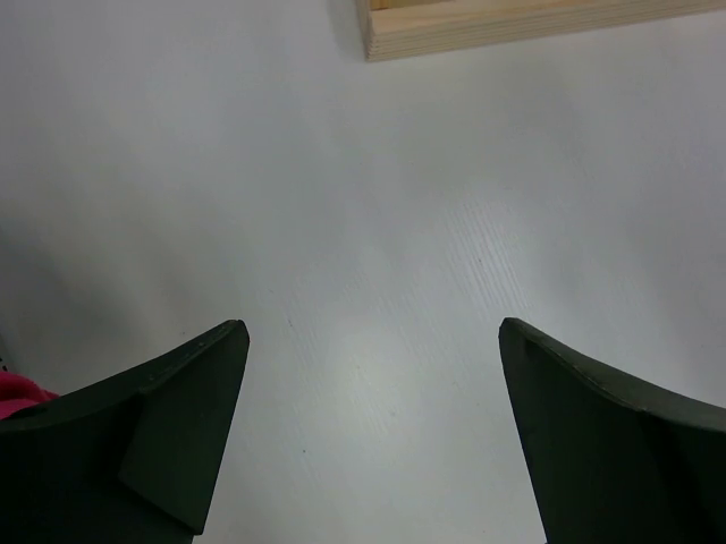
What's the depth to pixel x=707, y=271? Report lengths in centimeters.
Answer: approximately 40.1 centimeters
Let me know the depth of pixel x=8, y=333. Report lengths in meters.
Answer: approximately 0.340 meters
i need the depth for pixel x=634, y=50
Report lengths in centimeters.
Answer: approximately 39.1 centimeters
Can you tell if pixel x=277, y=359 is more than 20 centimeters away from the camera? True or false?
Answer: true
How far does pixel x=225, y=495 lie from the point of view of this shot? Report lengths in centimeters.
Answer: approximately 36.0 centimeters
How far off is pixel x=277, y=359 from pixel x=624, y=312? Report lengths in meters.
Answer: approximately 0.307 meters
